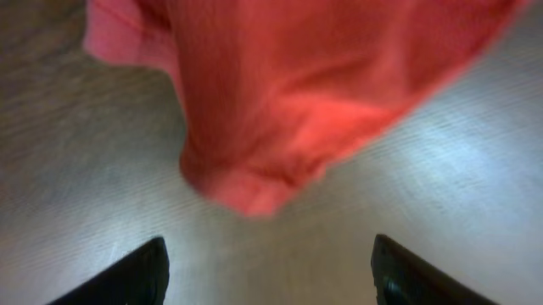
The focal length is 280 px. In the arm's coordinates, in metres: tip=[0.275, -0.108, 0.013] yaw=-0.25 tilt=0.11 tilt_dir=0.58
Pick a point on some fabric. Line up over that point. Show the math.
Fabric: pixel (300, 74)
Going straight down, the gripper lands at: (265, 211)
Error right in the image ≈ 0.011 m
Error up in the image ≈ 0.057 m
Image right, in the arm's axes = (cos(yaw), sin(yaw)) = (cos(-0.25), sin(-0.25)) = (0.969, -0.247)
Image up, in the arm's axes = (-sin(yaw), cos(yaw)) = (0.247, 0.969)
Move = error right * image right + error up * image up = 0.011 * (0.969, -0.247) + 0.057 * (0.247, 0.969) = (0.025, 0.053) m
Goal = tip + move = (0.275, -0.108) + (0.025, 0.053) = (0.300, -0.055) m
Length of the move = sqrt(0.025^2 + 0.053^2) = 0.059 m
Lined up before the move (within 0.02 m)? 0.059 >= 0.02, so no
